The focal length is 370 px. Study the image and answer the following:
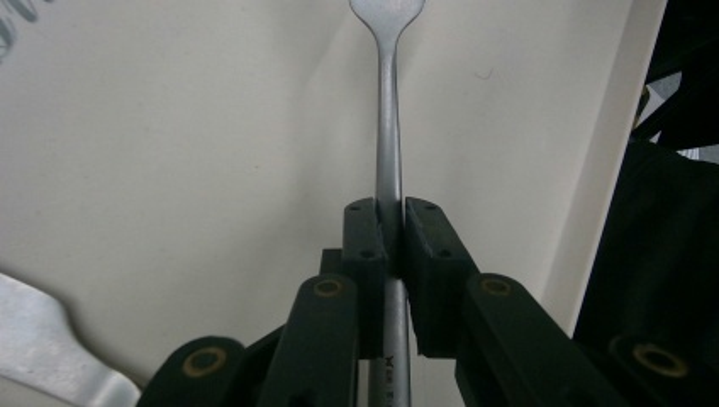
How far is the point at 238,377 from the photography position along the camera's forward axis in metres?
0.053

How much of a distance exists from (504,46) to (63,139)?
0.172 meters

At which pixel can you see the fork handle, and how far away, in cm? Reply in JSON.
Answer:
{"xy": [389, 128], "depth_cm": 9.7}

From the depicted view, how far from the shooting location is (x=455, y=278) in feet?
0.244

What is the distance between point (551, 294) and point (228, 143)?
5.72 inches

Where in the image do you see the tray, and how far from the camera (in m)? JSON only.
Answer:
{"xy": [170, 128], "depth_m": 0.117}

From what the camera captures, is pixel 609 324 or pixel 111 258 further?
pixel 609 324

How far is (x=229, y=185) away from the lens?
12.1 cm

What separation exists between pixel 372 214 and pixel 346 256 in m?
0.019

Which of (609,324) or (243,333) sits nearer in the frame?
(243,333)

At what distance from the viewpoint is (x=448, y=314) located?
0.076m

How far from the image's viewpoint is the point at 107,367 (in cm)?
10.5

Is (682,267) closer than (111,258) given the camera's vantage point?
No

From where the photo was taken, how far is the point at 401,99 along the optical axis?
14.6cm

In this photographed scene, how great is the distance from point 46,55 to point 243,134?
0.059 meters

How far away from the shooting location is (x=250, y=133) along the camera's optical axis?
0.410 feet

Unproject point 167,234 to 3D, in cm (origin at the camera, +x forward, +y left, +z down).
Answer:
(11.3, 6.0, 1.0)

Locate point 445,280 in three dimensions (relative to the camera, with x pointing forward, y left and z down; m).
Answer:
(0.074, -0.017, 0.015)

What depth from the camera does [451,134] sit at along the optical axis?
0.500 ft
